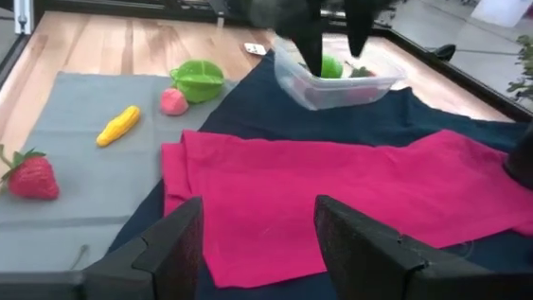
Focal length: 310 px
[request] Should the gripper head right in the camera's view if it wants to get sideways closer to the tupperware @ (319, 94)? Format: JSON
[reply] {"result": "yes"}
[request] If the tupperware were turned to face the produce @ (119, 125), would it be facing to the left or right in the photo? Format: JSON
[reply] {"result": "left"}
[request] Should a person facing the camera turn right to look at the produce? Format: JSON
[reply] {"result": "yes"}
